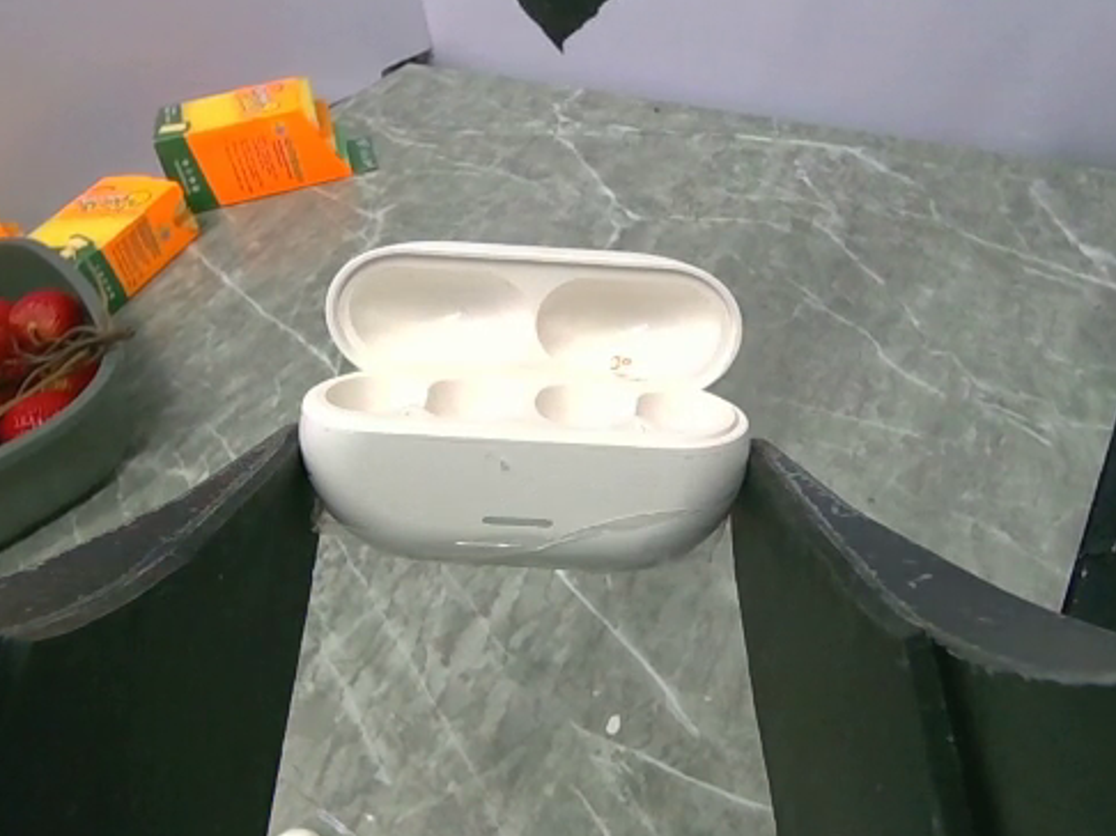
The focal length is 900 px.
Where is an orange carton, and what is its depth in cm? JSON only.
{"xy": [244, 145], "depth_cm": 70.8}
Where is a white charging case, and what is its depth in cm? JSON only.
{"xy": [524, 416], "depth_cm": 13.5}
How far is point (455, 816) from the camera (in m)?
0.328
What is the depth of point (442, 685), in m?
0.370
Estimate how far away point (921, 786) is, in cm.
6.7
